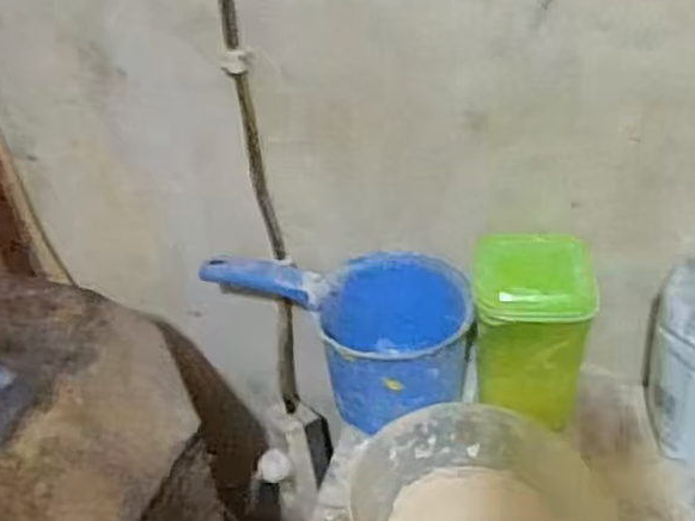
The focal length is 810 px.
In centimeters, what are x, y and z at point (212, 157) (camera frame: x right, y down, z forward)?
(-12.3, -9.4, 74.9)

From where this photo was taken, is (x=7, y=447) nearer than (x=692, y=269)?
Yes

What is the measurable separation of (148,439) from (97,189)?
27.5cm

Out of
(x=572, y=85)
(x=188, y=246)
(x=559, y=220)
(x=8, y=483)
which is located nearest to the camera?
(x=8, y=483)

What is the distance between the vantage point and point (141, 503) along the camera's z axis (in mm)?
616

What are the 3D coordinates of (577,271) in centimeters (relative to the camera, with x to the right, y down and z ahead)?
(18.3, 0.9, 63.9)

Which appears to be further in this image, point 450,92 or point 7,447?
point 450,92

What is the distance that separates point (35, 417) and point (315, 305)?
23.8cm

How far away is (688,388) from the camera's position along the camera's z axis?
0.637 meters

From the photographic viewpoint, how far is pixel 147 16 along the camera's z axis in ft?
2.193

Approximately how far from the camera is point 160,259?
848 mm

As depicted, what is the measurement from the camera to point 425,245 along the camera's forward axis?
0.729m

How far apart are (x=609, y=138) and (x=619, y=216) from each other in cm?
7.3

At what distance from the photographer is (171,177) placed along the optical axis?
78.1 centimetres

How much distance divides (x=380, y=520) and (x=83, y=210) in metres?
0.425

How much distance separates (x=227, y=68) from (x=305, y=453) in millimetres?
410

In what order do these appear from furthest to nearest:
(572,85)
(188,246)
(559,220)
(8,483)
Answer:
1. (188,246)
2. (559,220)
3. (572,85)
4. (8,483)

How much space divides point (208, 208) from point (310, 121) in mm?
162

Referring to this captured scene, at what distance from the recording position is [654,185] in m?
0.641

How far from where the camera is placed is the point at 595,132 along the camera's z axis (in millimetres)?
628

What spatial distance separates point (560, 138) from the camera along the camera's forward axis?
2.094 feet

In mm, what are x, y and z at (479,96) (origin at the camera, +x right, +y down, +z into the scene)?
(104, -130, 638)

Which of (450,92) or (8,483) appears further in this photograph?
(450,92)
